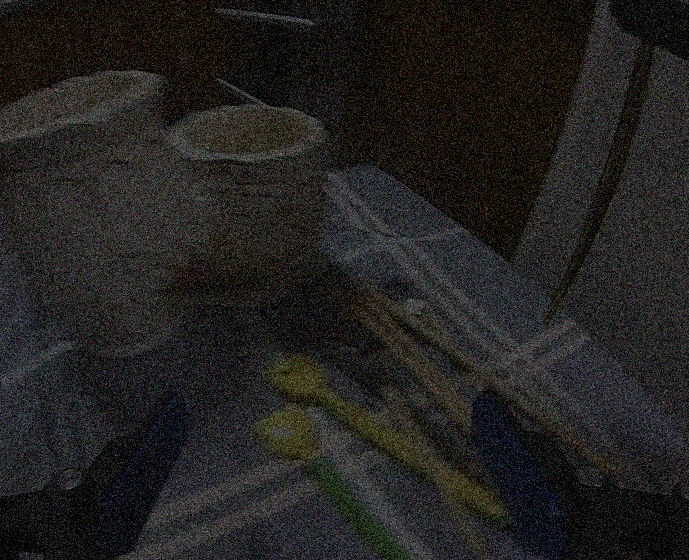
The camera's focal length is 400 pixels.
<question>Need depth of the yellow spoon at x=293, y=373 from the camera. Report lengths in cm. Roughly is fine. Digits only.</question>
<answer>19</answer>
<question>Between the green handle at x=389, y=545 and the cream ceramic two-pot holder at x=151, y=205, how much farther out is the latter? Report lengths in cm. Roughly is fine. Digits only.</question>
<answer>2</answer>
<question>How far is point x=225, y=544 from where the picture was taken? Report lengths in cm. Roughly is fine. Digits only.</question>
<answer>12</answer>
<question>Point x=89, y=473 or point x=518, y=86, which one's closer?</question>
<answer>point x=89, y=473</answer>
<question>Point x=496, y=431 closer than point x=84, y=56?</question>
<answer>Yes.</answer>
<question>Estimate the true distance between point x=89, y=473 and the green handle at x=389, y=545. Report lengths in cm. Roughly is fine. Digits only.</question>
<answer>12</answer>
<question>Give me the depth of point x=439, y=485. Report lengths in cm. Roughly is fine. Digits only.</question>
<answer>15</answer>
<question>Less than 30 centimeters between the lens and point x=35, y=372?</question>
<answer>Yes.</answer>
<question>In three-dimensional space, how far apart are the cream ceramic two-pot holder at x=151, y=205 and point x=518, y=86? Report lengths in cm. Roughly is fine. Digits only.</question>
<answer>40</answer>
